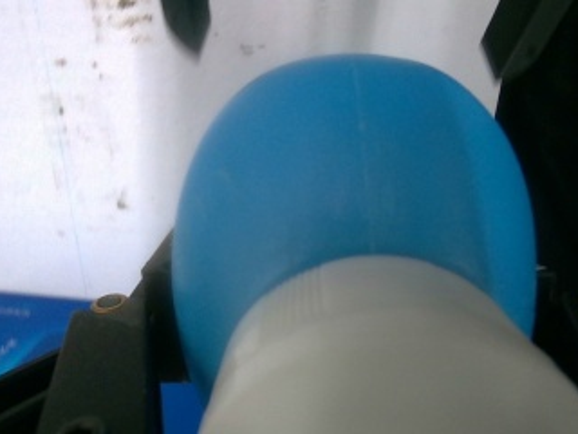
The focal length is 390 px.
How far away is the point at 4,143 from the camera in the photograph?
284mm

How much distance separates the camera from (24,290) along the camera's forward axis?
1.075 feet

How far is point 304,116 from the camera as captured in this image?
0.270 ft

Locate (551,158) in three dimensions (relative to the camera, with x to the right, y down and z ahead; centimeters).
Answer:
(23.3, -5.2, 34.5)

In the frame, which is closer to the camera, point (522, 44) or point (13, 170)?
point (522, 44)

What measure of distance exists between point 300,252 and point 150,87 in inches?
9.11

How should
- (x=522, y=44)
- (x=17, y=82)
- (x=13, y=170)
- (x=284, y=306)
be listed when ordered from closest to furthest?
(x=284, y=306)
(x=522, y=44)
(x=17, y=82)
(x=13, y=170)

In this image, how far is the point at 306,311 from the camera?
61 mm

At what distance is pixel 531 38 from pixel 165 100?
218 millimetres

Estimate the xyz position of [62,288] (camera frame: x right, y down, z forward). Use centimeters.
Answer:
(-18.8, 5.9, 32.4)

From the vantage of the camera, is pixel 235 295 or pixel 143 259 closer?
pixel 235 295

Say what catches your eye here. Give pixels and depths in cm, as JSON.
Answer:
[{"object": "white cap", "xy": [394, 360], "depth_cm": 5.1}]

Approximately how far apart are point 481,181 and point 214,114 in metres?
0.216

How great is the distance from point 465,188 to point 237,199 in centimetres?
4.7

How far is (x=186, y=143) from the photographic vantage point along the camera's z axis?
0.903 feet

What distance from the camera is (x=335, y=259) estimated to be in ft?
0.242

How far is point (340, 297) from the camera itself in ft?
0.203

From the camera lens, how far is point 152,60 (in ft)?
0.846
